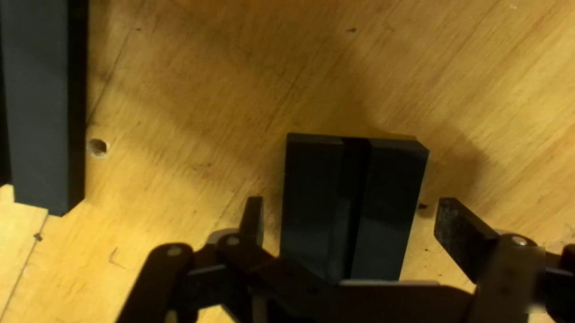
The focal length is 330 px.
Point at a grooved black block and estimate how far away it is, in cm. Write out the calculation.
Location: (354, 176)
Edge pixels: (283, 206), (414, 213)
Size in pixels = √((414 - 283)² + (213 - 206)²) = 131 px
Real size ≈ 6.4 cm
Depth = focal length · real size / size in pixels = 330 · 6.4 / 131 = 16.1 cm
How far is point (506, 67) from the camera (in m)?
0.145
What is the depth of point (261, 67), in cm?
14.8
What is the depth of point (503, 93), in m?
0.149
